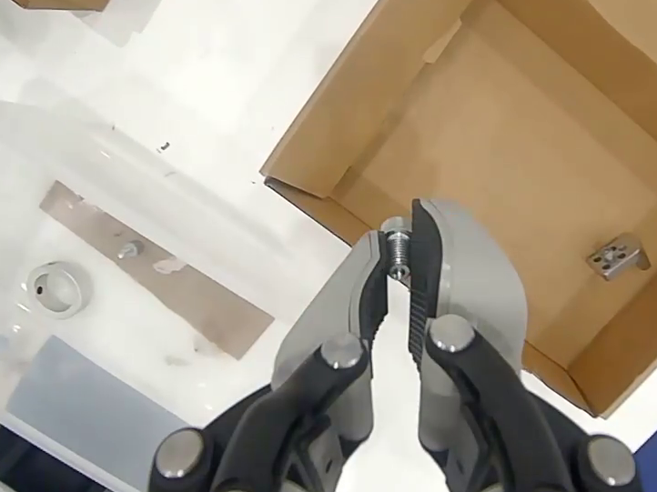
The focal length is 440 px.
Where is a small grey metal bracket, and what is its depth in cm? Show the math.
Pixel: (615, 257)
Endpoints: (595, 270), (642, 247)
Span in the image = sqrt((642 - 595)^2 + (270 - 247)^2) = 52 px
Actual span: about 4.1 cm
Distance from the camera = focal length * actual span / span in the image = 440 * 4.1 / 52 = 34.7 cm
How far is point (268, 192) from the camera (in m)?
0.361
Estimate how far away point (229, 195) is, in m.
0.361
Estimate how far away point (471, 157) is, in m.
0.355
